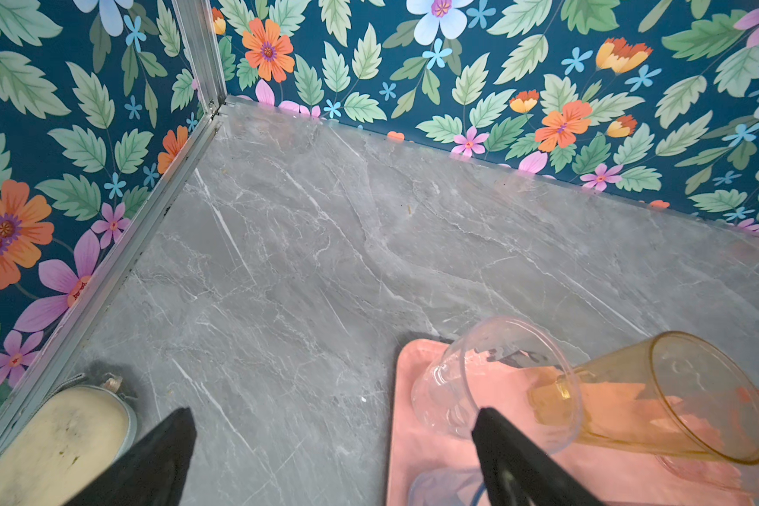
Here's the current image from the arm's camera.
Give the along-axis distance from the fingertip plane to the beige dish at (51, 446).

7.4cm

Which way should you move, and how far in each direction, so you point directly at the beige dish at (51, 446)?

22.0cm to the left, 13.1cm down

